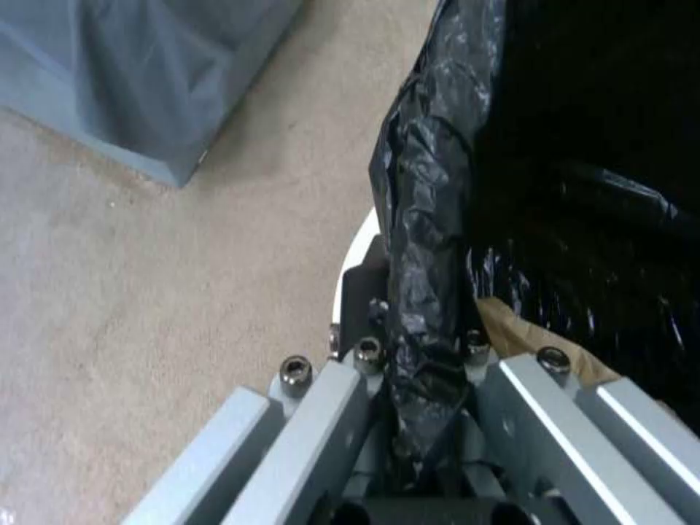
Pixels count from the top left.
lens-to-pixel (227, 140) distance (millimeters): 615
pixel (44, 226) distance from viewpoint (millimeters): 562
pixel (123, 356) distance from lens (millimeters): 477
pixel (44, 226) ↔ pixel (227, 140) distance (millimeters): 302
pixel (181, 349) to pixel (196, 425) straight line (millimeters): 82
